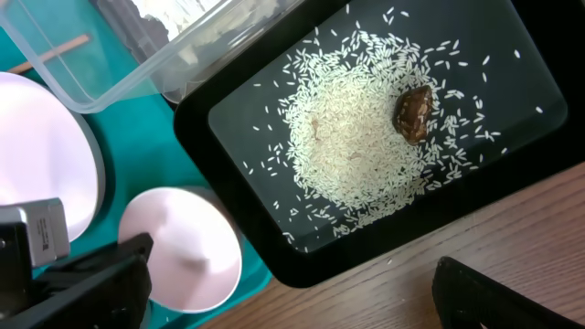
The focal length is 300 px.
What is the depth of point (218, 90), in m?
0.250
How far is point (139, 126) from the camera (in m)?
0.289
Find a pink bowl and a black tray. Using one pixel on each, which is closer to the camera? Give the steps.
Pink bowl: pixel (196, 255), depth ≈ 30.3 cm
Black tray: pixel (549, 154), depth ≈ 21.1 cm
Compare the depths: 21.1 < 30.3
Closer: black tray
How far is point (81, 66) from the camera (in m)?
0.199
